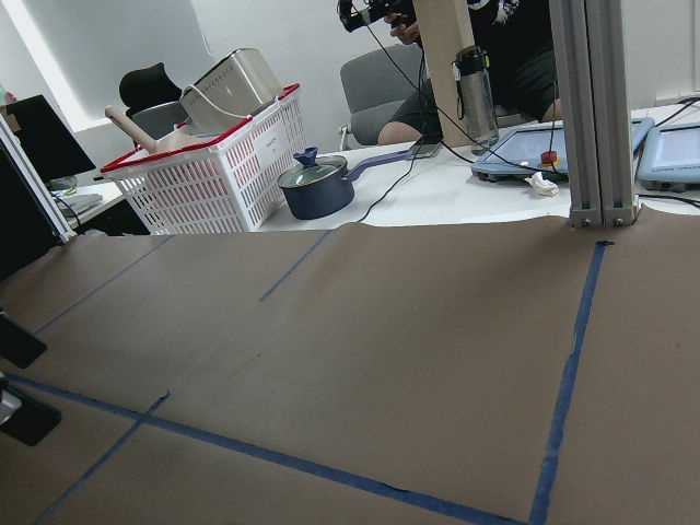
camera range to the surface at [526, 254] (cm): 58.2
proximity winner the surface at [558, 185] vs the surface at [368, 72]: surface at [558, 185]
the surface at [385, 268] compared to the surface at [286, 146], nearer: surface at [385, 268]
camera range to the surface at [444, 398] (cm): 43.1
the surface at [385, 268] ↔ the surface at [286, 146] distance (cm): 77.8
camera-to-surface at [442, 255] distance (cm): 64.0
